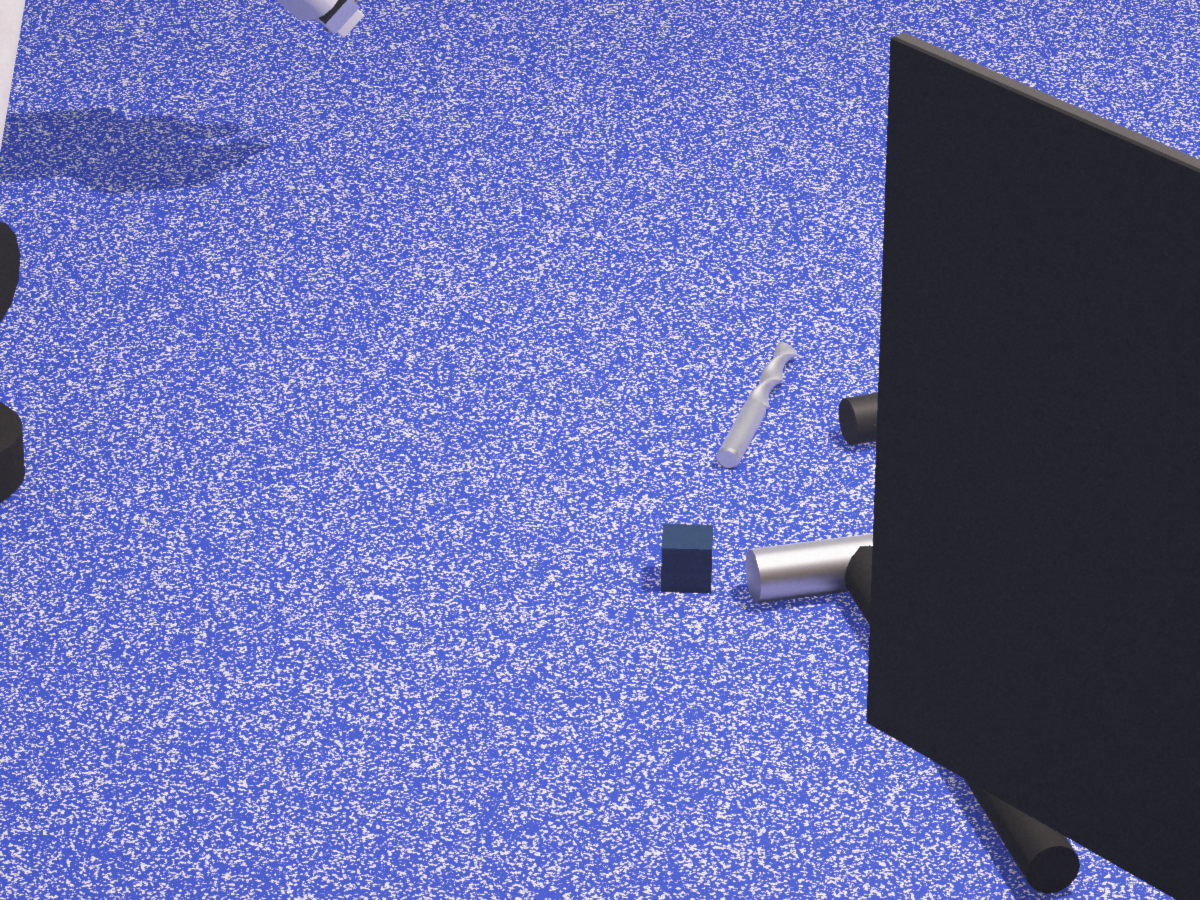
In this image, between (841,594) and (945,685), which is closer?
(945,685)

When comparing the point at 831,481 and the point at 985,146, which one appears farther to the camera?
the point at 831,481

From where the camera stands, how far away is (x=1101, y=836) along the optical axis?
6.504 ft

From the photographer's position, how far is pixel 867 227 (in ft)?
8.917

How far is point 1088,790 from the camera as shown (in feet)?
6.494

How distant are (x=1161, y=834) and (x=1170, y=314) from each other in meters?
0.232

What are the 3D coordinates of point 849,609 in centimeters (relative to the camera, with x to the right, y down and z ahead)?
(12.2, 7.8, 233.9)

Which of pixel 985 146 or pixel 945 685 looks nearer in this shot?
pixel 985 146

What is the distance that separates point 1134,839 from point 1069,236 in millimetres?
260

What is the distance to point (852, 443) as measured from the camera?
2.482 meters

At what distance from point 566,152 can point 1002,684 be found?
2.854ft

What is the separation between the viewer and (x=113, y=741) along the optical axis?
7.315ft

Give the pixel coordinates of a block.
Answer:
[686,558]

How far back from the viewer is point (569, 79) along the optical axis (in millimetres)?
2898

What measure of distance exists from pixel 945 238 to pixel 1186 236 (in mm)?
136

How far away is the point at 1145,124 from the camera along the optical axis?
284.3 centimetres

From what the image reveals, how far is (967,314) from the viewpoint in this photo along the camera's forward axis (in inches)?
76.52

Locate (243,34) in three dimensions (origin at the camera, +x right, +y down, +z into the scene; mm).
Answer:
(-220, -256, 2956)
